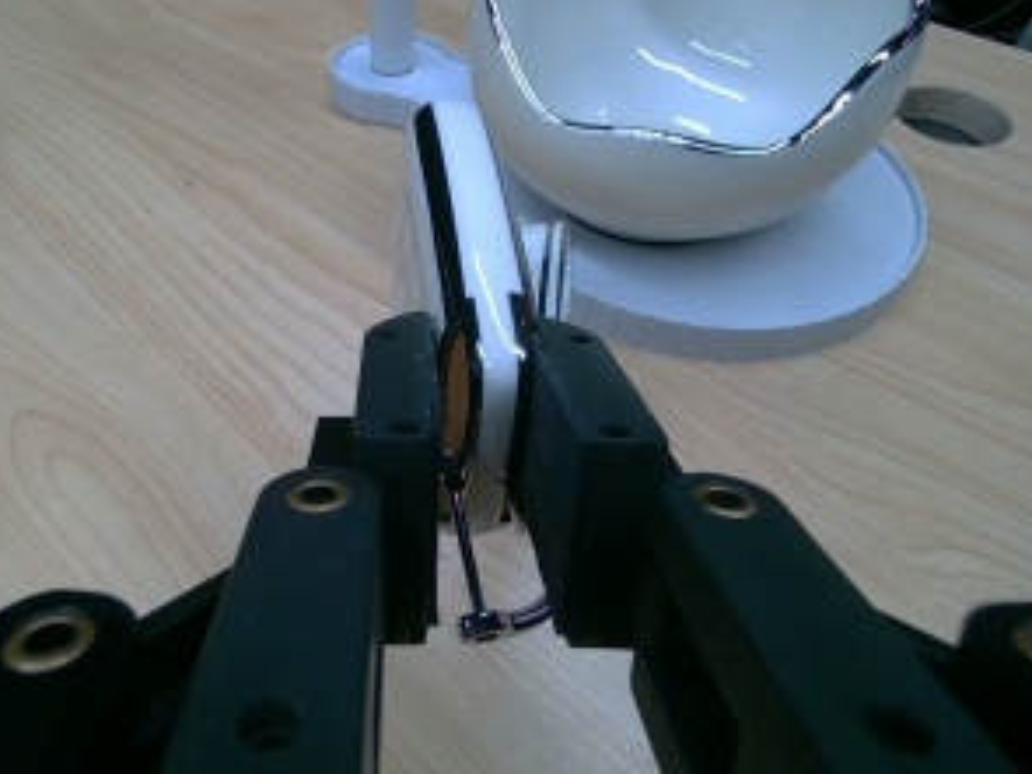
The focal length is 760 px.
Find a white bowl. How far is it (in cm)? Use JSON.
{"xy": [697, 57], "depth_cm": 28.5}
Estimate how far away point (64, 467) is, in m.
0.23
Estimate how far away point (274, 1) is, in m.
0.42
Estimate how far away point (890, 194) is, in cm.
28.3
